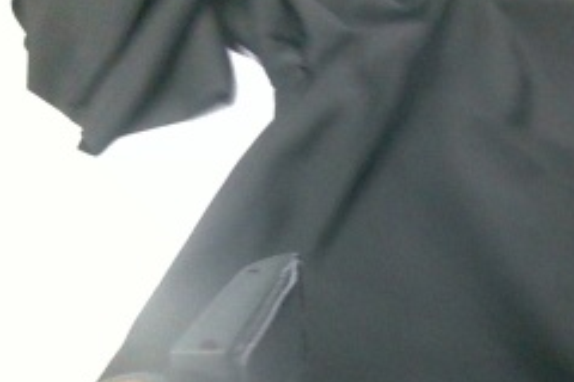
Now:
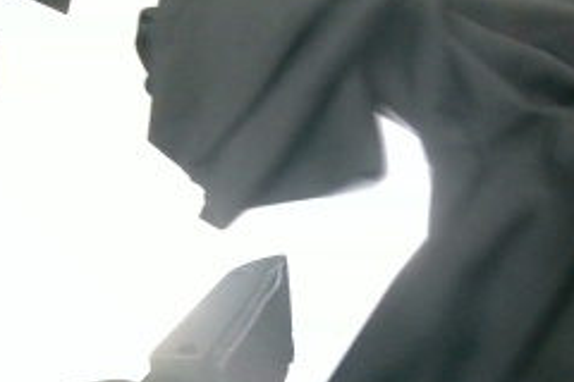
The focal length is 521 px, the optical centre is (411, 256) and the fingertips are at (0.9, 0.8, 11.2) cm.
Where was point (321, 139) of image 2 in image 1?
[180, 71]
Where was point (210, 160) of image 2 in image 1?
[85, 101]
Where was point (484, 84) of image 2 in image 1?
[309, 12]
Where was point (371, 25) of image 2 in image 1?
out of view
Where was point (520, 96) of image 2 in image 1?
[340, 21]
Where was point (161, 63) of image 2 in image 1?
[36, 19]
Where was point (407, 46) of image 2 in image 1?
out of view
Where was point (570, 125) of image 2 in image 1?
[380, 42]
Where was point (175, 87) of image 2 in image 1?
[50, 39]
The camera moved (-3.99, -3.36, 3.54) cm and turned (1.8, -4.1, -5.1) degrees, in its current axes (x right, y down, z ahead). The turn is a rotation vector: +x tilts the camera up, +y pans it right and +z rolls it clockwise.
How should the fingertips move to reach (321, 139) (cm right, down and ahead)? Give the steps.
Match in image 1: (180, 71)
Lens distortion: small
Corrected for the turn = (180, 71) rotated by (-1.8, 4.1, 5.1) degrees = (241, 77)
Parallax in x = 241 − 321 = -80 px
Pixels from centre = 241 − 411 = -170 px
Depth = (focal length × move right − pixels from centre × move ahead) ÷ parallax = (521 × (-3.99) − (-170) × 3.54) ÷ (-80) = (-2078.79 − (-601.8)) ÷ (-80) = -1476.99 ÷ (-80) = 18.5 cm
Right of the camera = (x − centre x) × depth ÷ focal length = (321 − 411) × 18.5 ÷ 521 = -3.2 cm
Down from the camera = (y − centre y) × depth ÷ focal length = (139 − 256) × 18.5 ÷ 521 = -4.2 cm
From the fingertips = (right, down, depth) − fingertips = (-3.2, -4.2, 18.5) − (0.9, 0.8, 11.2) = (-4.1, -5.0, 7.3) cm
Would closing now pinch that exact spot? no
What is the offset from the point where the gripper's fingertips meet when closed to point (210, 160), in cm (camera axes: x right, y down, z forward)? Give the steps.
Match in image 1: (85, 101)
Lens distortion: small
Corrected for the turn = (85, 101) rotated by (-1.8, 4.1, 5.1) degrees = (151, 99)
Parallax in y = 99 − 160 = -61 px
Pixels from centre = 99 − 256 = -157 px
Depth = (focal length × move down − pixels from centre × move ahead) ÷ parallax = (521 × (-3.36) − (-157) × 3.54) ÷ (-61) = (-1750.56 − (-555.78)) ÷ (-61) = -1194.78 ÷ (-61) = 19.6 cm
Right of the camera = (x − centre x) × depth ÷ focal length = (210 − 411) × 19.6 ÷ 521 = -7.6 cm
Down from the camera = (y − centre y) × depth ÷ focal length = (160 − 256) × 19.6 ÷ 521 = -3.6 cm
From the fingertips = (right, down, depth) − fingertips = (-7.6, -3.6, 19.6) − (0.9, 0.8, 11.2) = (-8.5, -4.4, 8.4) cm
Would closing now pinch that exact spot? no
